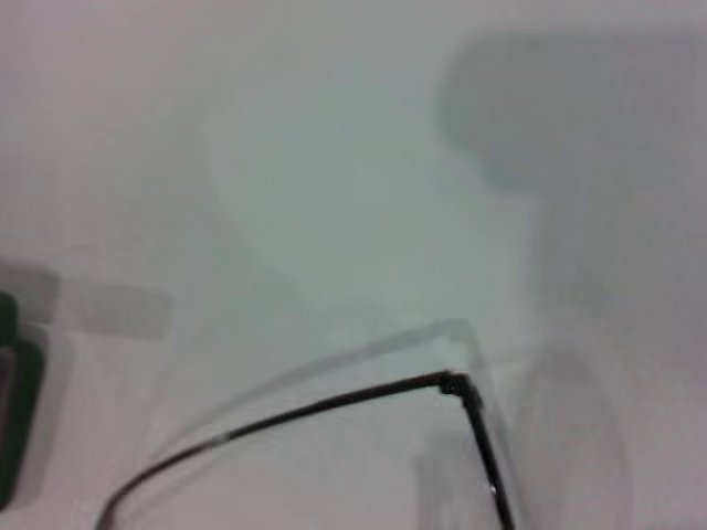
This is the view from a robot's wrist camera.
Measured from the camera, the point at <634, 300> is 10 inches away.
The z-distance from the camera to the point at <539, 55> is 10 inches.
The real-world distance between the point at <673, 511> and the point at <588, 188> is approximately 5 inches.
The point at <472, 320> appears at a camera distance of 10 inches.
The point at <281, 479> has a depth from the camera of 10 inches.
From where the picture was taken, the point at <673, 511> is about 9 inches away.
